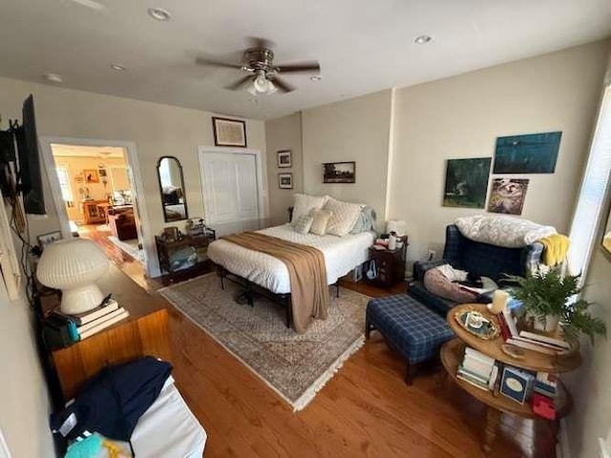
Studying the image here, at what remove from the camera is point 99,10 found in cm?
160

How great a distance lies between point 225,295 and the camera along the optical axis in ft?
10.4

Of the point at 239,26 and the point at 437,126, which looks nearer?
the point at 239,26

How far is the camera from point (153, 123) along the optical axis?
361 centimetres

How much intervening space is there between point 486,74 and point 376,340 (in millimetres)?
2906

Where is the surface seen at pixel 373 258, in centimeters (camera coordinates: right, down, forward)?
(89, 38, 329)

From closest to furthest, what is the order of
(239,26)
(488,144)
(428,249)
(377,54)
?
1. (239,26)
2. (377,54)
3. (488,144)
4. (428,249)

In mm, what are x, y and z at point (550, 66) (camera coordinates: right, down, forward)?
(2225, -1479, 2289)

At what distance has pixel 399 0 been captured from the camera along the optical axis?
157cm

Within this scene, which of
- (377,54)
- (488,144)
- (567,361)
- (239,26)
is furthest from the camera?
(488,144)

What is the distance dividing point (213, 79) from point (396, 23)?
6.31ft

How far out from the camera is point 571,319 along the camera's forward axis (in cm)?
119

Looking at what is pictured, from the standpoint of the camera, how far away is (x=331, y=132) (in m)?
3.89

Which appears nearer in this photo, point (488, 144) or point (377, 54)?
point (377, 54)

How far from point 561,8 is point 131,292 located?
11.2 ft

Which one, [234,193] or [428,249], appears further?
[234,193]

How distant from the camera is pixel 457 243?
2.60m

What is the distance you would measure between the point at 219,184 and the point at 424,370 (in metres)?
4.05

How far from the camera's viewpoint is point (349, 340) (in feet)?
7.58

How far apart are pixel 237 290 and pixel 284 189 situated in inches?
91.7

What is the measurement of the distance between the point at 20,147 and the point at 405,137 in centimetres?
346

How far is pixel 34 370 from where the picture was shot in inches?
44.0

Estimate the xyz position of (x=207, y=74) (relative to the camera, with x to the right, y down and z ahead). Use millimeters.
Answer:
(-1023, -1612, 2635)
